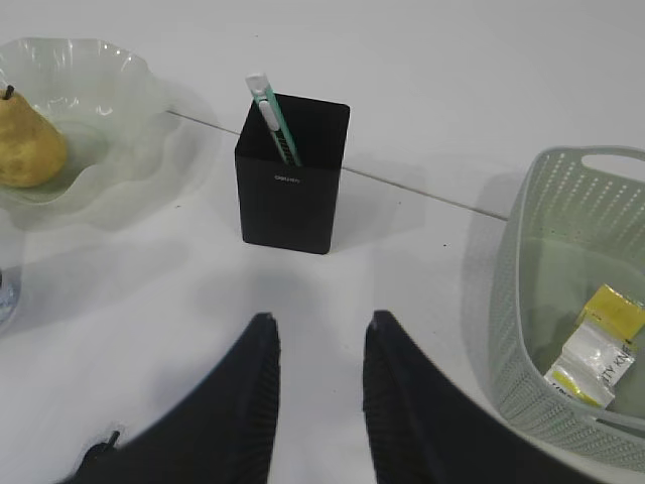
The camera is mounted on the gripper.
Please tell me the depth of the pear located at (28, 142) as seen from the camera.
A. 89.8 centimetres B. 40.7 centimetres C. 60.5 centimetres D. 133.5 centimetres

B.

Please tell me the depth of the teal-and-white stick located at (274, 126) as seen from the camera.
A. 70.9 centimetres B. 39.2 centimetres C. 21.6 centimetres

B.

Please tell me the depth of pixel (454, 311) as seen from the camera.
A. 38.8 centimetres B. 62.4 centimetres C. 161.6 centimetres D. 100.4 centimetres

A.

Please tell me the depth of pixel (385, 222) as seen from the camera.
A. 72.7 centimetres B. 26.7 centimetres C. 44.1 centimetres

C.

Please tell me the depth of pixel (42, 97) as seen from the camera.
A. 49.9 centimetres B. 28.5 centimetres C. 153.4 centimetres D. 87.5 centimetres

A.

